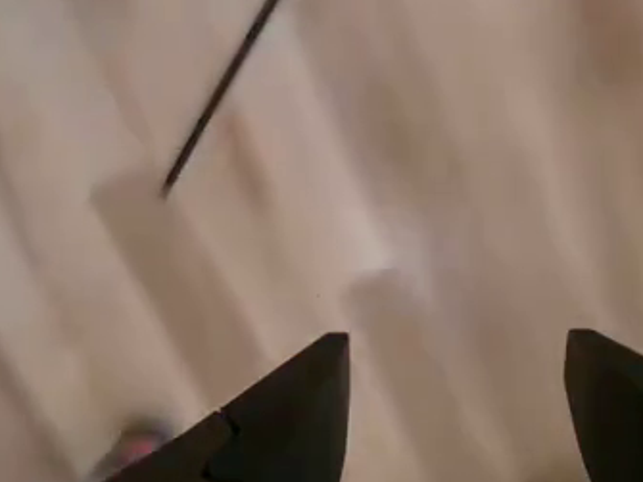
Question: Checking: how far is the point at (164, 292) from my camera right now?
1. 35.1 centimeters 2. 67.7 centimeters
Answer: 1

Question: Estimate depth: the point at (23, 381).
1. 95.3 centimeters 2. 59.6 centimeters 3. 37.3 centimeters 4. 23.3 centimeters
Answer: 3

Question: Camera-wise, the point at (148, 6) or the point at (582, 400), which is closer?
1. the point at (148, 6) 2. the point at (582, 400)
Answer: 2

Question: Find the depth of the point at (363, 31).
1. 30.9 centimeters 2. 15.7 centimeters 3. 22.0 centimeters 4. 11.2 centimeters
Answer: 1

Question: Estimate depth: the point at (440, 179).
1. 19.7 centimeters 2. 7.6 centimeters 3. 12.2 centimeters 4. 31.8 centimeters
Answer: 4

